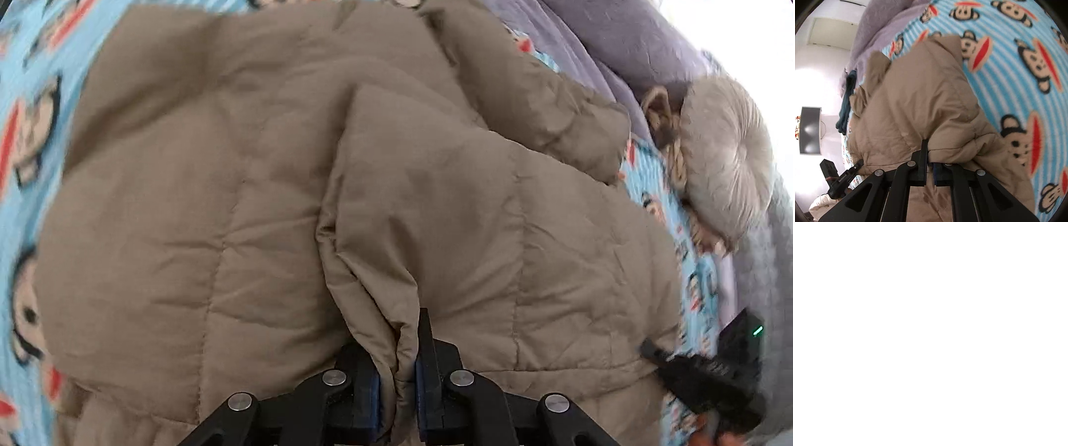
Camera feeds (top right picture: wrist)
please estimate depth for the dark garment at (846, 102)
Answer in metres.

Roughly 0.540 metres from the viewpoint.

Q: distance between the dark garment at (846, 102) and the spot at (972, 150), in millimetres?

763 millimetres or so.

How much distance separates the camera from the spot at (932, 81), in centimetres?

Roughly 11.1 centimetres.

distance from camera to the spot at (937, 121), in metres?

I'd estimate 0.107 metres.

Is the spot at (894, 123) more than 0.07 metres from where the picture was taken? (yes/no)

Yes.

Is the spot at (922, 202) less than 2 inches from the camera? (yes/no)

No.

